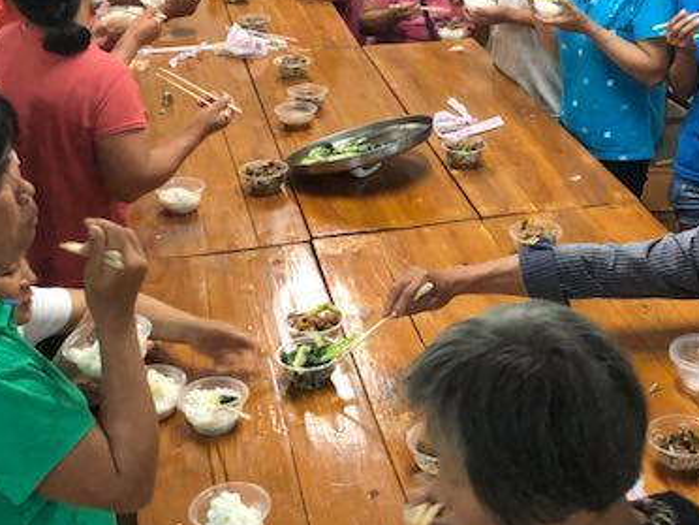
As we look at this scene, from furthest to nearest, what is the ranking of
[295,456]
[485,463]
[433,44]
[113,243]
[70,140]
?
[433,44]
[70,140]
[295,456]
[113,243]
[485,463]

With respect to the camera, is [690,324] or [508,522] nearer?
[508,522]

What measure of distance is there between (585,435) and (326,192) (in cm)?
210

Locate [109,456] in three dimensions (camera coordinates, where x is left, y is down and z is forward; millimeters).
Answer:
(311, 252, 1512)

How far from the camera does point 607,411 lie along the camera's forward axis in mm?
998

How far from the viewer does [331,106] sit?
12.0 feet

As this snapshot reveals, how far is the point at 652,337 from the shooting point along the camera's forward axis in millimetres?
2213

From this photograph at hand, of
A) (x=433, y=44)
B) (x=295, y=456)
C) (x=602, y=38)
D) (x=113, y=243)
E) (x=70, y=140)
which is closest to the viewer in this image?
(x=113, y=243)

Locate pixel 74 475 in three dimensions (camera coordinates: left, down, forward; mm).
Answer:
(349, 270, 1482)

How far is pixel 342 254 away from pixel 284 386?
1.87 feet

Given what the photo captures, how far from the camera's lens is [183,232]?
9.35ft

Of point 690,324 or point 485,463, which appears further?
point 690,324

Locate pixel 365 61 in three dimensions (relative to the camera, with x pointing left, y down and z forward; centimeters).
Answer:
(-6, -75, 409)

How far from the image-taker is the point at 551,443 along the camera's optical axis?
99 cm

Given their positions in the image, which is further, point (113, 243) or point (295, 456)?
point (295, 456)

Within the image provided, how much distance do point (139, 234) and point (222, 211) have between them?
227mm

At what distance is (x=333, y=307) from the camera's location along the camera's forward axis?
2370 millimetres

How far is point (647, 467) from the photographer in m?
1.87

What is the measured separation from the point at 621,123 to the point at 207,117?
131 centimetres

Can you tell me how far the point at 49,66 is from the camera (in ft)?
8.06

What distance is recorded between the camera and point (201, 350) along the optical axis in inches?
88.6

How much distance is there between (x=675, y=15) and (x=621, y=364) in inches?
90.9

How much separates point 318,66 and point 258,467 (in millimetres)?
2352
